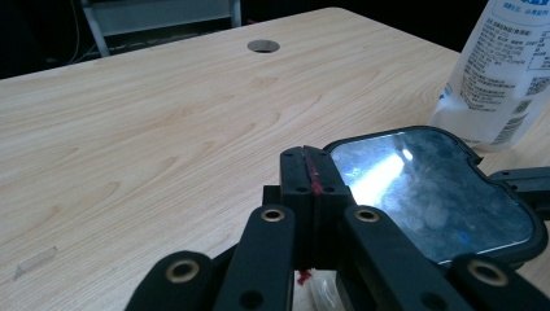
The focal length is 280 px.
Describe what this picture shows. A black gripper reaches over a light wooden table, with a black-rimmed shiny panel and a white printed package on the right.
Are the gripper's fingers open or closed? The gripper's fingers are closed, or very nearly so.
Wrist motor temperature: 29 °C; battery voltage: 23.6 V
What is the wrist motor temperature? 29 °C
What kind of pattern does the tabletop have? A light wood grain
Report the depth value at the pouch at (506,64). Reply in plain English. Somewhere near 207 millimetres.
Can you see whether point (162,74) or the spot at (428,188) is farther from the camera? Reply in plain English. Point (162,74) sits farther back.
